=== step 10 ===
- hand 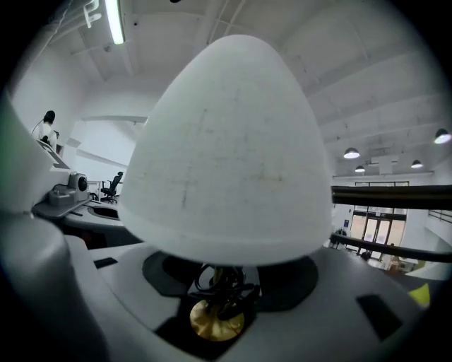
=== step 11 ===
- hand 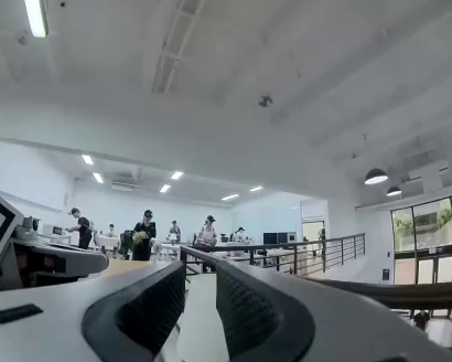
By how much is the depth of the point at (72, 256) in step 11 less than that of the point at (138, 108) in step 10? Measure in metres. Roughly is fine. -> 1.5
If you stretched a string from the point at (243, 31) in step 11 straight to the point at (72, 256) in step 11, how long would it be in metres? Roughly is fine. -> 2.8
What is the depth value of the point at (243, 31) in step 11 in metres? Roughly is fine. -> 1.9
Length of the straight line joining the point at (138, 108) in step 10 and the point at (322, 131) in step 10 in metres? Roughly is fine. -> 6.0
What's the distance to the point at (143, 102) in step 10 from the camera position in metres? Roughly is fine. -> 1.7
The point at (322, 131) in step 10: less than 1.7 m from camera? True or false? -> False.
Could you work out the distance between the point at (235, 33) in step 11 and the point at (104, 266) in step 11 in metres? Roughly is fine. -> 2.8
